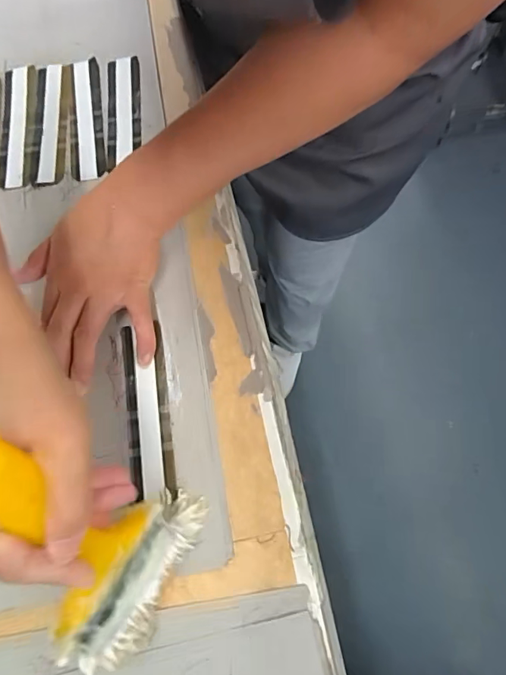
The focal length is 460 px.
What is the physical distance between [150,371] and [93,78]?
30.4 cm

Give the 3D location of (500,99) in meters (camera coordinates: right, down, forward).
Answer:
(0.655, -0.631, 1.198)

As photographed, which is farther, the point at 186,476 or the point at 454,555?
the point at 454,555

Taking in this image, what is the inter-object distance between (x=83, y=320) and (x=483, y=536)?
4.645 feet

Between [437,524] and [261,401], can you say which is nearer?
[261,401]

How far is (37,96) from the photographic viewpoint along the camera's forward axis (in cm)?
44.9

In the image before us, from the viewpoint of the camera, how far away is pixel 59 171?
0.42 m

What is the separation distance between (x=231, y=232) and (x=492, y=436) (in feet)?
4.36

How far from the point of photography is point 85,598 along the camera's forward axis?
0.24m

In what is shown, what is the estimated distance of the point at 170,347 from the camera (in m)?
0.36

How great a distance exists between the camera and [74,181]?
1.361 feet

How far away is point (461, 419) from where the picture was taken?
1482 mm

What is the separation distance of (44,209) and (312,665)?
0.41 metres

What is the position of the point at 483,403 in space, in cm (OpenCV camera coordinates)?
(74.4, 21.3, 145.4)

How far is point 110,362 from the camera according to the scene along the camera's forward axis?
35.8cm

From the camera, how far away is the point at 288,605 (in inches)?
11.44

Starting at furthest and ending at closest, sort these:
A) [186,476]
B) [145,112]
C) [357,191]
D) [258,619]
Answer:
[357,191] > [145,112] > [186,476] > [258,619]

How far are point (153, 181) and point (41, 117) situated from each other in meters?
0.21

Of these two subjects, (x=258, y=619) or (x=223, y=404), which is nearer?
(x=258, y=619)

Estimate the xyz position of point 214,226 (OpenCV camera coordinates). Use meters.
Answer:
(-0.032, -0.094, 0.391)

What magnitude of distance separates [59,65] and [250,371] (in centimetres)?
36.8

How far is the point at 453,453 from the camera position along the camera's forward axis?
147.7 cm

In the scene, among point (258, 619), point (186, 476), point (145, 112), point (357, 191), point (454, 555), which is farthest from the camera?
point (454, 555)
